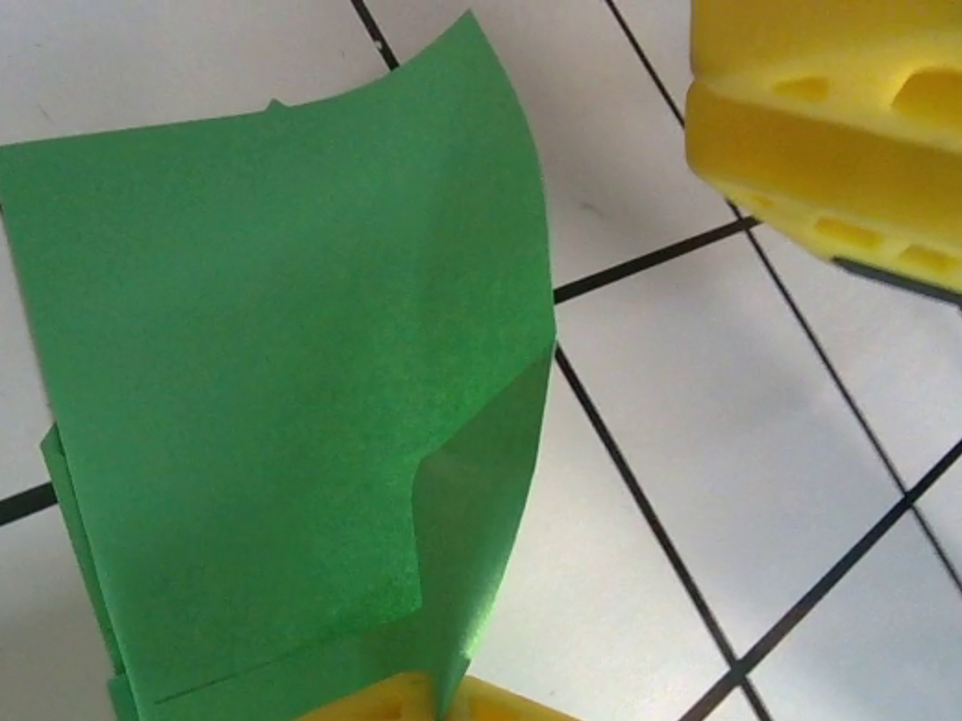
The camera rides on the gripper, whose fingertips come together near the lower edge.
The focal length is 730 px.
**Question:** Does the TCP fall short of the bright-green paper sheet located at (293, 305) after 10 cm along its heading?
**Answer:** Nope

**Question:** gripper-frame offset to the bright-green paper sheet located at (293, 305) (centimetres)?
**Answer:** 2.6 cm left, 3.4 cm up and 7.1 cm forward

